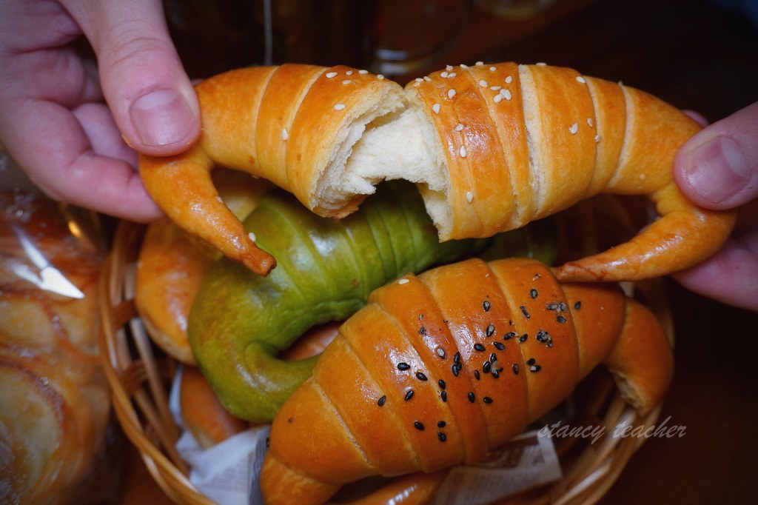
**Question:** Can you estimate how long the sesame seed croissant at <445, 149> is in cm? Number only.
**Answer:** 15.6

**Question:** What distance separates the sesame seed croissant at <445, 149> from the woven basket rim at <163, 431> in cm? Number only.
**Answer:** 13.9

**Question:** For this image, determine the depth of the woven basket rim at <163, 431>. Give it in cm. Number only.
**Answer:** 24.6

